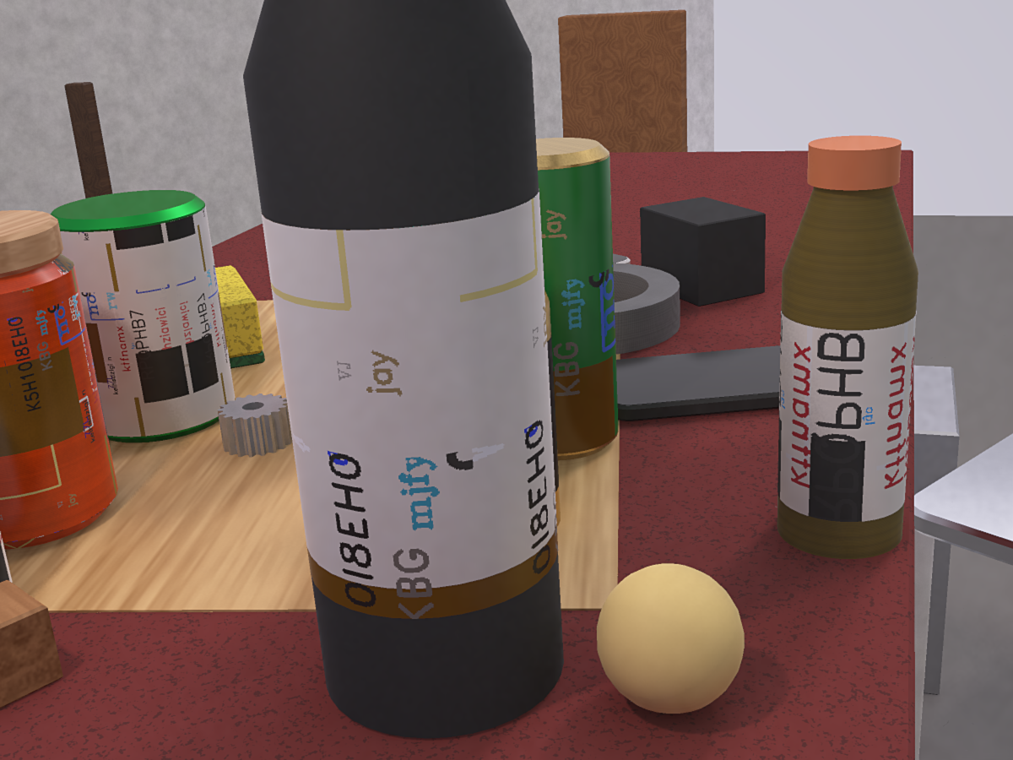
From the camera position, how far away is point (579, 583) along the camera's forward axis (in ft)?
1.360

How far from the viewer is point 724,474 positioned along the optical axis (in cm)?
49.3

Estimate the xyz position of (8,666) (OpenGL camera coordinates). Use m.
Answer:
(-0.155, -0.090, -0.365)

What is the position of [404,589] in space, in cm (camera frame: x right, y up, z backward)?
(-2.8, -5.8, -32.1)

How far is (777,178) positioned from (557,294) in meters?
0.652

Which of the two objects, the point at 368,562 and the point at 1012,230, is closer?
the point at 368,562

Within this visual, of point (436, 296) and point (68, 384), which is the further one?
point (68, 384)

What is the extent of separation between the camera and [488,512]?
0.318 m

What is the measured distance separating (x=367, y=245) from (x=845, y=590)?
21.6 cm

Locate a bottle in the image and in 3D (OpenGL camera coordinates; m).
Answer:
(847,355), at (0.115, 0.008, -0.394)

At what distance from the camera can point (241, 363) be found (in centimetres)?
66.0

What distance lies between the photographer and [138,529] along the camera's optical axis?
477mm

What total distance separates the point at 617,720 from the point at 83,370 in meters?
0.259

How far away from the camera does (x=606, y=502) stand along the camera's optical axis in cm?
47.3

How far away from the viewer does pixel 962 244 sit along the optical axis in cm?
426.6

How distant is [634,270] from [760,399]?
0.183 metres

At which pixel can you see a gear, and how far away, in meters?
[255, 425], 0.536 meters

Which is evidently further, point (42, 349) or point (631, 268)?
point (631, 268)

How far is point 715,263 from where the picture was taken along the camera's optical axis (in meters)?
0.713
